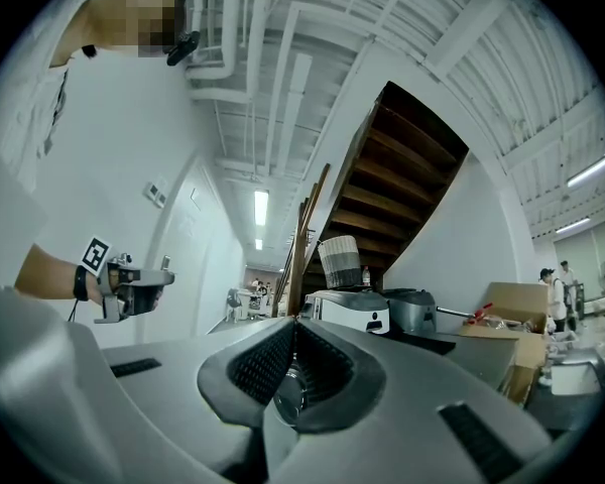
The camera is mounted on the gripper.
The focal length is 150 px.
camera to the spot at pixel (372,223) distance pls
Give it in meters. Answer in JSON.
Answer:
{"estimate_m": 1.65}
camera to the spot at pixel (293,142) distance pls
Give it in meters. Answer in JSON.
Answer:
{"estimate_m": 1.53}
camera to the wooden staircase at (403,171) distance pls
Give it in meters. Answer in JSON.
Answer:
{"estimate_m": 1.32}
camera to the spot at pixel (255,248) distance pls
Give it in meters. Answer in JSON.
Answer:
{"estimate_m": 4.01}
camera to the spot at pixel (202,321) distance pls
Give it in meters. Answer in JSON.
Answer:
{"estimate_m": 1.82}
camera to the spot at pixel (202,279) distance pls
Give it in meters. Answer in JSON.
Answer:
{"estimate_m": 1.77}
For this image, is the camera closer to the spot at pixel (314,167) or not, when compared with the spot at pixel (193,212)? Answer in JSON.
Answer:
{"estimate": false}
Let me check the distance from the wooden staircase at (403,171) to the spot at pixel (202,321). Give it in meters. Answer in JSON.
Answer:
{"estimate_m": 3.15}
